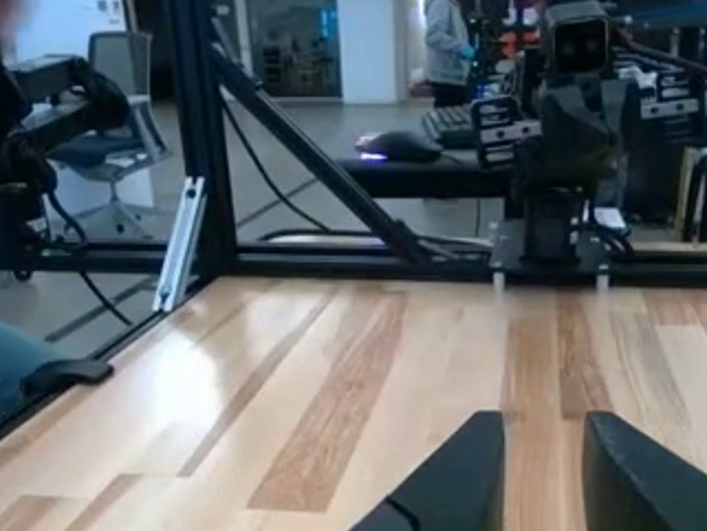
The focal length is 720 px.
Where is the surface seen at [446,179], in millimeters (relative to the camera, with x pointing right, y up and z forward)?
(150, 136, 1137)

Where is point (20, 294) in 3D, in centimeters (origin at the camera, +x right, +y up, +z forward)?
(-36.3, -3.4, 86.6)

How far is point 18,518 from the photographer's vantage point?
1.342 feet

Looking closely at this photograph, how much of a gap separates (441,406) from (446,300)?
0.737 feet

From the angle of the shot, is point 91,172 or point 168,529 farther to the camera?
point 91,172

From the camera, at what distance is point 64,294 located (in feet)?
2.771

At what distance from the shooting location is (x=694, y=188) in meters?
1.459

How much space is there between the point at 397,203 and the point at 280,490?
77.6 cm

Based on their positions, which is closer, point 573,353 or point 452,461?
point 452,461

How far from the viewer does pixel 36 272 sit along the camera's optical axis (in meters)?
0.901

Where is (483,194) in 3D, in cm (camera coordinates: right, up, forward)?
(20.9, 11.2, 112.5)

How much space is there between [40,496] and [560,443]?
0.306 meters

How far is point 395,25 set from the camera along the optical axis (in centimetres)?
446.2

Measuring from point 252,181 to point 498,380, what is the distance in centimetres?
44.6

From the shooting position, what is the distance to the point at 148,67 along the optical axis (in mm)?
3664

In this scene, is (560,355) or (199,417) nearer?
(199,417)

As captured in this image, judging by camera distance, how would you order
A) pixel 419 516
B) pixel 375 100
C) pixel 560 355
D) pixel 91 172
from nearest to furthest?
pixel 419 516, pixel 560 355, pixel 91 172, pixel 375 100

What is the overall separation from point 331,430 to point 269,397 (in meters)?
0.072

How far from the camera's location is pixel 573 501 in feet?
1.231

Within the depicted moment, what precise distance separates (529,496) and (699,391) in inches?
7.34

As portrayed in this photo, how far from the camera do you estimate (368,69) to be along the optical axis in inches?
180.44

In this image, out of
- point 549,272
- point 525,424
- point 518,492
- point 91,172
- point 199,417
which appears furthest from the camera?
point 91,172

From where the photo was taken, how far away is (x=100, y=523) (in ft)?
1.311
